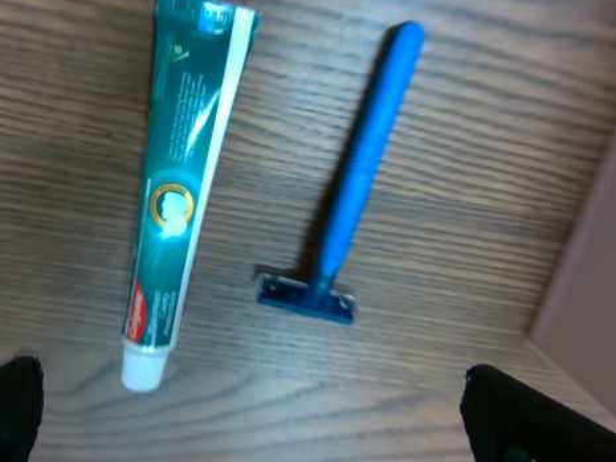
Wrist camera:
Compared with the toothpaste tube at [205, 28], the jaws are further to the right in the image.
As viewed by the camera, the gripper fingers sit, relative to the blue razor at [311, 298], on the left.
Sliding the toothpaste tube at [205, 28] over to the blue razor at [311, 298] would move it in the image in this vertical direction: down.
